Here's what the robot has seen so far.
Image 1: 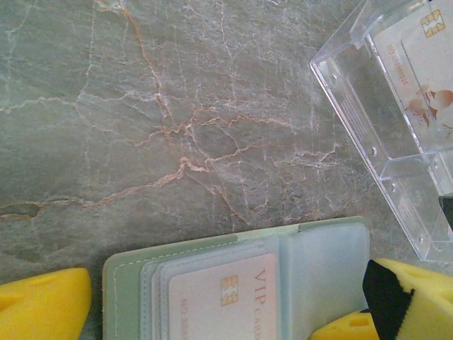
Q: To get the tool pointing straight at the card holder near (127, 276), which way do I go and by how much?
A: Left 3.4 cm / down 0.3 cm.
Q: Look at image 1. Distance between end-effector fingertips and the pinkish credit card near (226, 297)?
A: 3.0 cm.
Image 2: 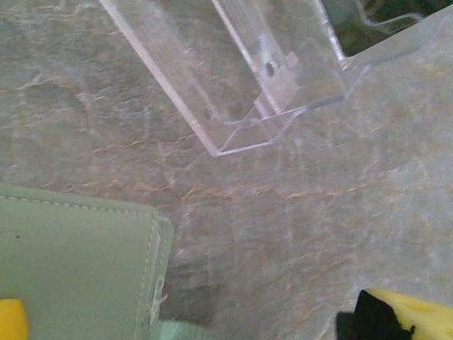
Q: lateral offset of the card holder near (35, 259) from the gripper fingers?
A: Left 4.4 cm.
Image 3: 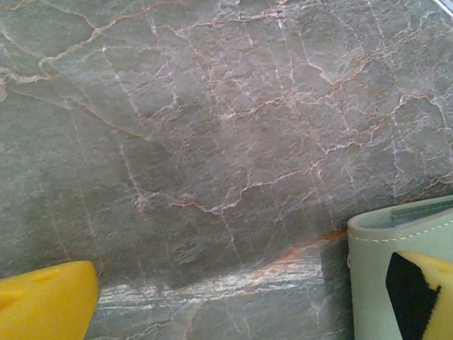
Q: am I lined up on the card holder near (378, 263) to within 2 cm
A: No.
